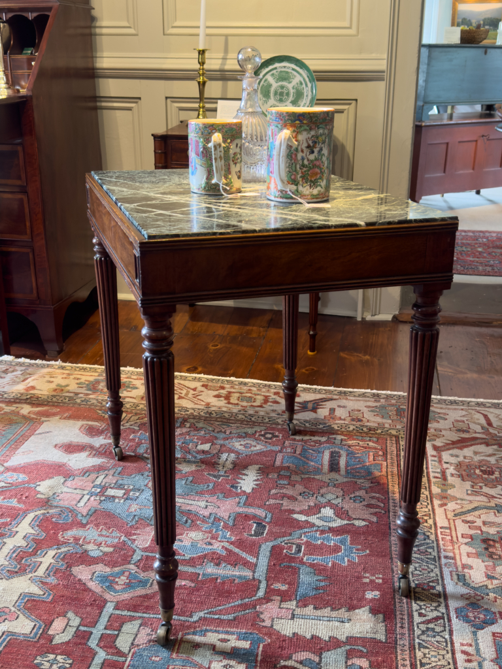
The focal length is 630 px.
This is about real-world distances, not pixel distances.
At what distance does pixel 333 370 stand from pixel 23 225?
1364 millimetres

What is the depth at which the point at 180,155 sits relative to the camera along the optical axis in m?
2.63

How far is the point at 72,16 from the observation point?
2656 mm

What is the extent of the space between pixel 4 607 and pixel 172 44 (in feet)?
8.06

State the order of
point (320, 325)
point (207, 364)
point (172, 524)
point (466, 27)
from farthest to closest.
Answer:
point (466, 27)
point (320, 325)
point (207, 364)
point (172, 524)

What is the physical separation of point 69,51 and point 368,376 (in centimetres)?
186

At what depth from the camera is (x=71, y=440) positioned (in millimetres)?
1953

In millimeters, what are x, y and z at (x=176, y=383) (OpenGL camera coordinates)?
(-278, -185, -2340)

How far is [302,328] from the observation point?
2955mm

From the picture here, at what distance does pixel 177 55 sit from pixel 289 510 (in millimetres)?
2175

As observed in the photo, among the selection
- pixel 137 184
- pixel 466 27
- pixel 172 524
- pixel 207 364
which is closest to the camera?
pixel 172 524

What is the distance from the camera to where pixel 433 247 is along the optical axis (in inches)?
45.2

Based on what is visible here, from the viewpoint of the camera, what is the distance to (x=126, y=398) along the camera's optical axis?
2.22 metres

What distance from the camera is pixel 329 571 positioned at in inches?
55.5

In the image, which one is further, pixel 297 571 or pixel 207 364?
pixel 207 364

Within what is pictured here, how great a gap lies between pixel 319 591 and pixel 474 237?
392 centimetres

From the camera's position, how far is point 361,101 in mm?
2771

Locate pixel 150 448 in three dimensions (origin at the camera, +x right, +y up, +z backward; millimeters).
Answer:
(-189, -215, -1181)

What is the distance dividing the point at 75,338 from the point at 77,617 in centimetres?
169

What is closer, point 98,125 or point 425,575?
point 425,575

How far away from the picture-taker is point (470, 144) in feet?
20.2

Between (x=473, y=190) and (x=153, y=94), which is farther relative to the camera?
(x=473, y=190)

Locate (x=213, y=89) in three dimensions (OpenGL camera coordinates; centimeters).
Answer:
(-17, 113, -288)
